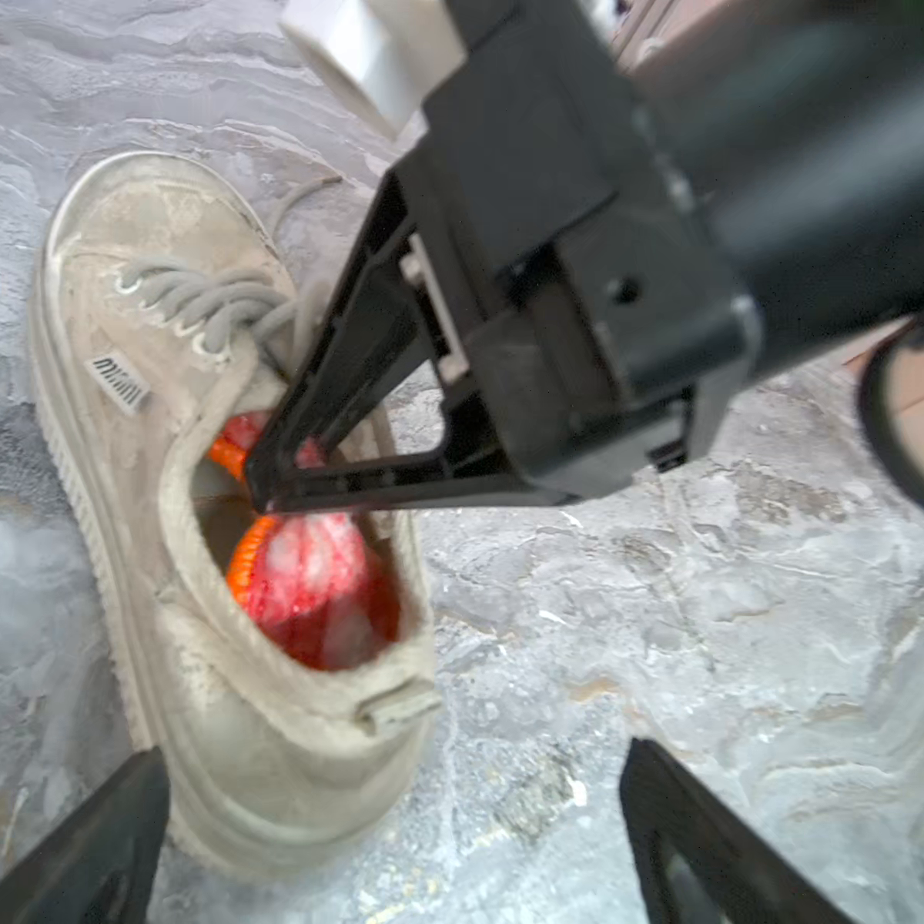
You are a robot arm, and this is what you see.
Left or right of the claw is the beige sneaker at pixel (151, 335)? Left.
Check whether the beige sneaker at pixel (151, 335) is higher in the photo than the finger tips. Yes.
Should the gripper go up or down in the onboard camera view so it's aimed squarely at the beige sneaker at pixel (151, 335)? Up.
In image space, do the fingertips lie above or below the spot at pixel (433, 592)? Below.
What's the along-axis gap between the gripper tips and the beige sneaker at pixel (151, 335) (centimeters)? Approx. 8.4 centimetres.
